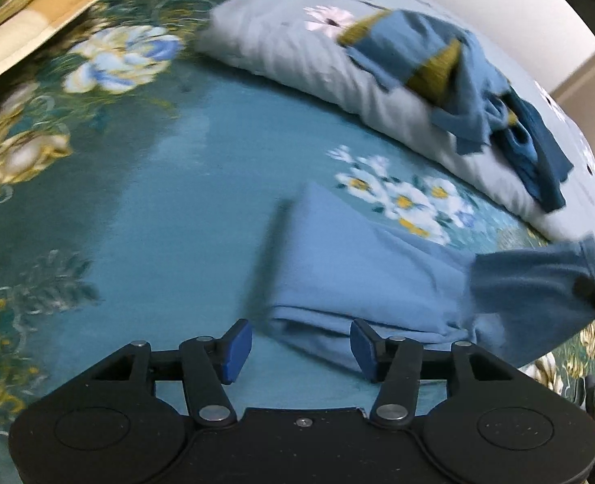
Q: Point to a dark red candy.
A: no dark red candy in this image
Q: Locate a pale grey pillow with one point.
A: (300, 57)
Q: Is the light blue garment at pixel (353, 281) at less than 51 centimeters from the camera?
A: yes
